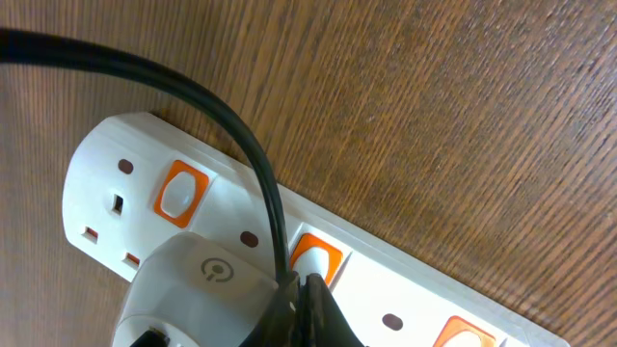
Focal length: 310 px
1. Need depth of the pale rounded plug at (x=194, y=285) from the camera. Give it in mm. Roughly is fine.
85mm
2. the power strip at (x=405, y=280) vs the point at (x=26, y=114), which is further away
the point at (x=26, y=114)
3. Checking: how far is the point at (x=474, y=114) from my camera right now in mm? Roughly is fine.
99mm
